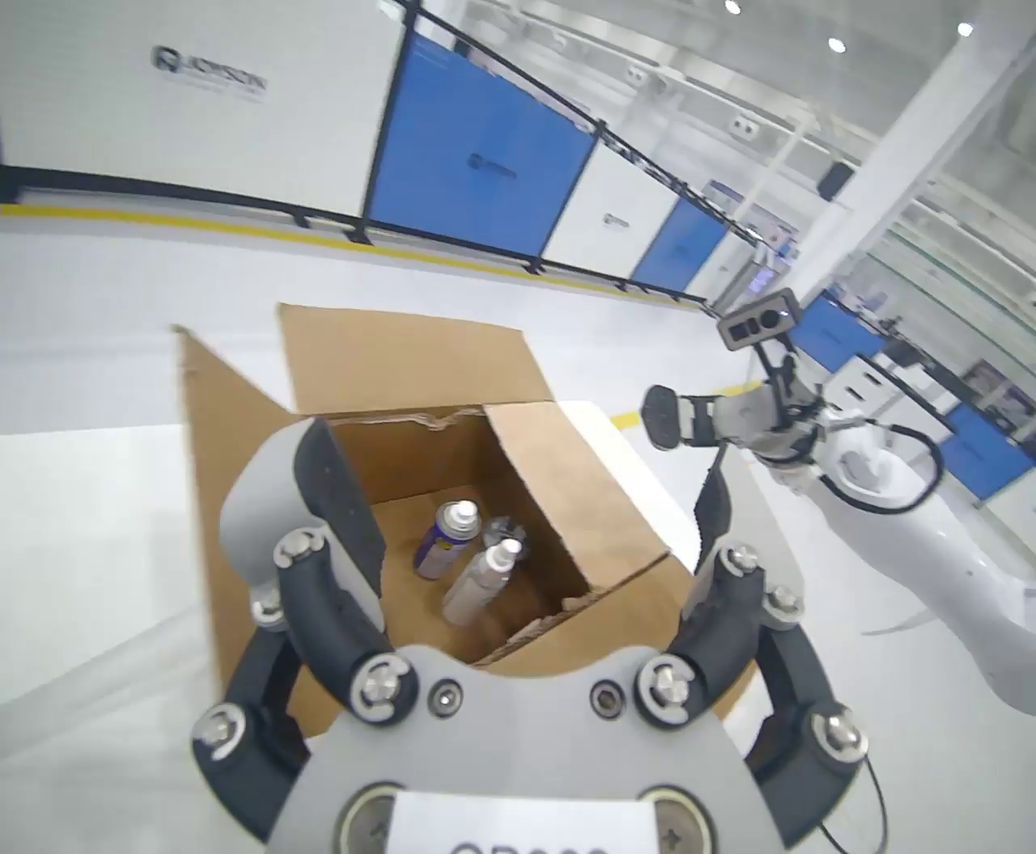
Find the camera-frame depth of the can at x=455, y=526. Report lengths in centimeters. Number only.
38
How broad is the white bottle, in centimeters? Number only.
4
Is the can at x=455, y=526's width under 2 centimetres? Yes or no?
No
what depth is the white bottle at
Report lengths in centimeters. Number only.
36
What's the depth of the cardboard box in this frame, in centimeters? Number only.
40
